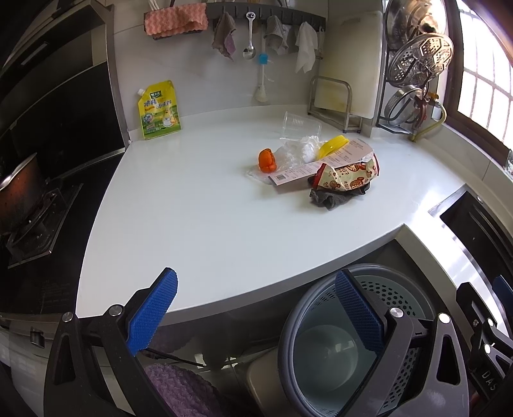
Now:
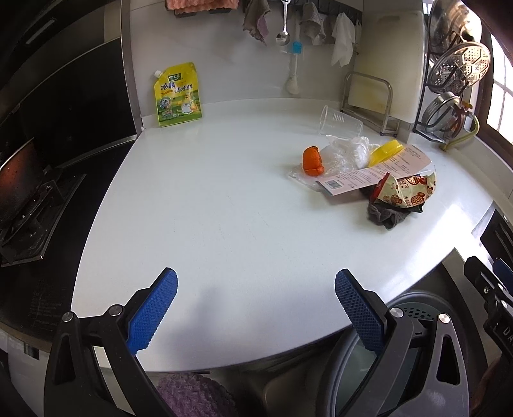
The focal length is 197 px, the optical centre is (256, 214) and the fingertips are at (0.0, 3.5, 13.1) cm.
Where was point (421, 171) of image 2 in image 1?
[361, 159]
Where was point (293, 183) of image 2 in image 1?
[249, 180]
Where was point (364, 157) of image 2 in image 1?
[311, 153]
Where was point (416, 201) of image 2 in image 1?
[355, 184]
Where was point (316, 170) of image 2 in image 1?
[268, 167]
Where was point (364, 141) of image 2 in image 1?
[313, 139]
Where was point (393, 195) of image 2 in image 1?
[331, 181]
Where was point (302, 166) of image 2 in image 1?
[258, 165]
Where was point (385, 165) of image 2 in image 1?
[330, 158]
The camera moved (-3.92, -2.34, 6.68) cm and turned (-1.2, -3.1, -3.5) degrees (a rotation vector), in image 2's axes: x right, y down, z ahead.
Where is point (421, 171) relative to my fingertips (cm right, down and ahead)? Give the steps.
Match in image 1: (361, 159)
Lens distortion: too large to triangulate
Estimated depth ≈ 20.3 cm
Right of the camera ≈ 23.6 cm
Down from the camera ≈ -6.2 cm
From the fingertips = (right, down, depth) − fingertips = (23.6, -6.2, 20.3) − (0.0, 3.5, 13.1) = (23.6, -9.7, 7.2) cm
If I closed now, would that point be between the fingertips? no
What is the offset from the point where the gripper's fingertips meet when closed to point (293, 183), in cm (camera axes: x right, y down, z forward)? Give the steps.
Match in image 1: (249, 180)
Lens distortion: small
Without the rotation = (249, 180) rotated by (1.2, 3.1, 3.5) degrees = (262, 176)
Shift in x = 262 − 293 = -31 px
Pixels from centre = 262 − 256 = 6 px
Depth = (focal length × move right − pixels from centre × move ahead) ÷ shift = (197 × (-3.92) − 6 × 6.68) ÷ (-31) = (-772.24 − 40.08) ÷ (-31) = -812.32 ÷ (-31) = 26.2 cm
Right of the camera = (x − centre x) × depth ÷ focal length = (293 − 256) × 26.2 ÷ 197 = 4.9 cm
Down from the camera = (y − centre y) × depth ÷ focal length = (183 − 214) × 26.2 ÷ 197 = -4.1 cm
From the fingertips = (right, down, depth) − fingertips = (4.9, -4.1, 26.2) − (0.0, 3.5, 13.1) = (4.9, -7.6, 13.1) cm
If I closed now, would that point be between the fingertips? no
